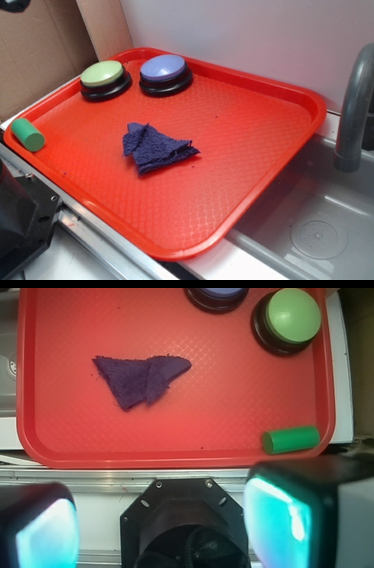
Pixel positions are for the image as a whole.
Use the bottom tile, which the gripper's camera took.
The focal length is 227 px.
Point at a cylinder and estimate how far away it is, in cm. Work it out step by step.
Pixel: (290, 440)
Edges: (262, 444), (319, 435)
Size in the image = sqrt((319 - 262)^2 + (444 - 435)^2) = 58 px
Physical size: about 7.1 cm
Distance from the camera = focal length * physical size / size in the image = 227 * 7.1 / 58 = 27.8 cm
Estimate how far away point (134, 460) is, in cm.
27.8
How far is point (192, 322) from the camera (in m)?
0.296
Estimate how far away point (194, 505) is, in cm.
24.4
